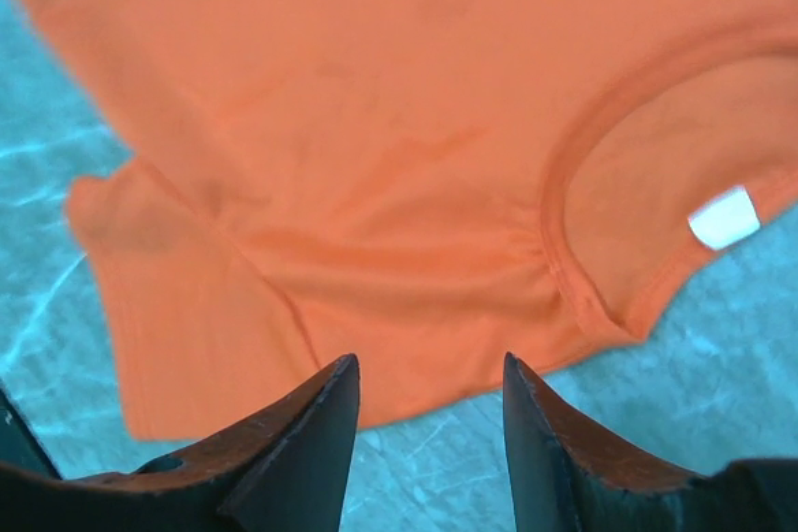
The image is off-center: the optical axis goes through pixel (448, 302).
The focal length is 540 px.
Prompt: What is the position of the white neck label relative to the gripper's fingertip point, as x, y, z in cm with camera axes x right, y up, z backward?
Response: 12.8, 5.5, -8.5

